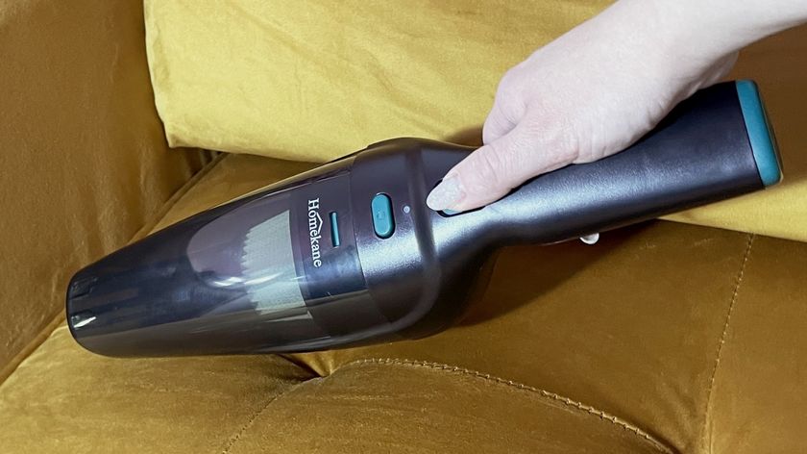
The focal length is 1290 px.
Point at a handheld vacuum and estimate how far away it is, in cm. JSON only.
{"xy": [394, 239], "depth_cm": 67.8}
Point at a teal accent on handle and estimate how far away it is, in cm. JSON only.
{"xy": [759, 133], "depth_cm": 61.8}
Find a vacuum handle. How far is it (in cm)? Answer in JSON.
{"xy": [652, 170], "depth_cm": 63.4}
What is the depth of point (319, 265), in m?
0.69
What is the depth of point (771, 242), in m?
0.78
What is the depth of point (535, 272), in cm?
78.1
